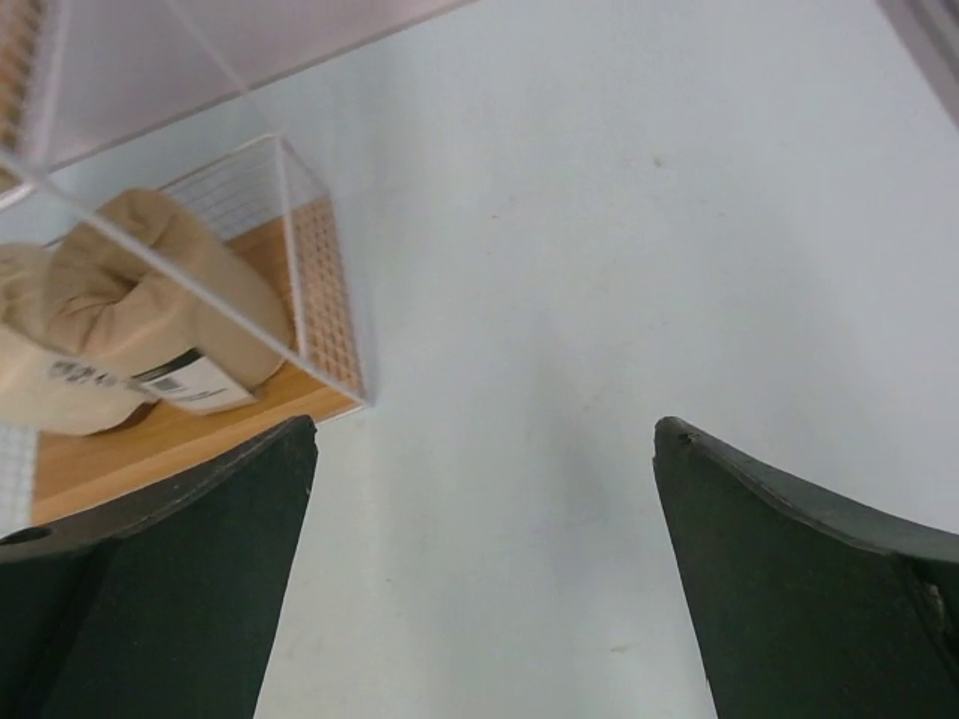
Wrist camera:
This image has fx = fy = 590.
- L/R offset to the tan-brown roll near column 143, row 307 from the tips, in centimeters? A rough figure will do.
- Left by 18 centimeters.
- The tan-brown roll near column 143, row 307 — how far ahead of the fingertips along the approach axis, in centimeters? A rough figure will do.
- 14 centimeters.
